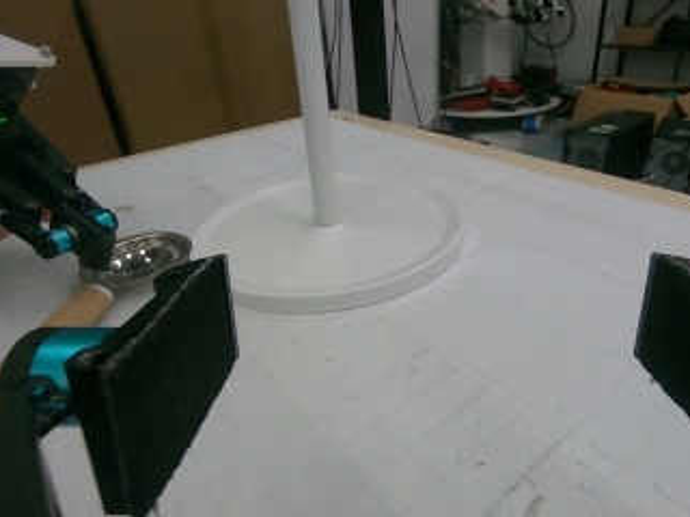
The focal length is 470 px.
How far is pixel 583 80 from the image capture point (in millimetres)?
3230

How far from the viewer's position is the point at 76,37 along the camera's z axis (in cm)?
167.9

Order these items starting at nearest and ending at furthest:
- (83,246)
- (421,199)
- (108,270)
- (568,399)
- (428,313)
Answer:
(568,399) → (428,313) → (83,246) → (108,270) → (421,199)

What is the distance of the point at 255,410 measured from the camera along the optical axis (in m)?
0.220

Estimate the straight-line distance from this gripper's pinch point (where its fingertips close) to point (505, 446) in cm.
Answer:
11.2

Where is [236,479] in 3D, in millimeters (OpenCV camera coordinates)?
(-43, 88, 189)

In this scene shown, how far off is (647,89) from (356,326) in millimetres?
3092

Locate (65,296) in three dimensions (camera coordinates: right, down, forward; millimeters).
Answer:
(-189, 26, 335)

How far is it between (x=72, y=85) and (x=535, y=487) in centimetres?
197.5

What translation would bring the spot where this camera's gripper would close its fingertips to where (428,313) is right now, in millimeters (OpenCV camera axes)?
(30, 26, 159)

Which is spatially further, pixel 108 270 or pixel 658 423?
pixel 108 270

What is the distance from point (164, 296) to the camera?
0.080 m

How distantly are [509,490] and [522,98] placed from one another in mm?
3295

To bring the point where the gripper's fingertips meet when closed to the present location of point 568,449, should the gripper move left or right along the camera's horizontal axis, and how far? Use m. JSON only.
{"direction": "right", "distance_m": 0.070}

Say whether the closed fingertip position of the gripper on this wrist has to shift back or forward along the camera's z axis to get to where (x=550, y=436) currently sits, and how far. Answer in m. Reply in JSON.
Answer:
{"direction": "forward", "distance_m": 0.074}

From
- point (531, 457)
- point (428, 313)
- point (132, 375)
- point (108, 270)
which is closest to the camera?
point (132, 375)

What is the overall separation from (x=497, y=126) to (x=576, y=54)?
884mm

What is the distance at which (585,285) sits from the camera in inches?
10.85

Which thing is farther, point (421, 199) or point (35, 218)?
point (421, 199)

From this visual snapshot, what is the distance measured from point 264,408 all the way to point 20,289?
0.777 ft

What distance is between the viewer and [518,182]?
0.433m

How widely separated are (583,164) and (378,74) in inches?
32.20

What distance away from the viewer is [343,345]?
0.253 metres

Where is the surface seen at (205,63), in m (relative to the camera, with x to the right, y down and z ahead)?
(-0.537, -0.761, 1.872)

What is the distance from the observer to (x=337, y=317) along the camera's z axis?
0.276 m

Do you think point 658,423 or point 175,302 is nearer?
point 175,302

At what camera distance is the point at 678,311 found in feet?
0.265
